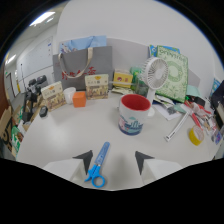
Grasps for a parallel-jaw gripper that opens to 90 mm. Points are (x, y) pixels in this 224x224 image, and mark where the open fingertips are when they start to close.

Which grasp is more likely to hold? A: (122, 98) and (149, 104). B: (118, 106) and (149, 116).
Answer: B

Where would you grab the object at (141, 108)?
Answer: [[118, 106], [150, 113]]

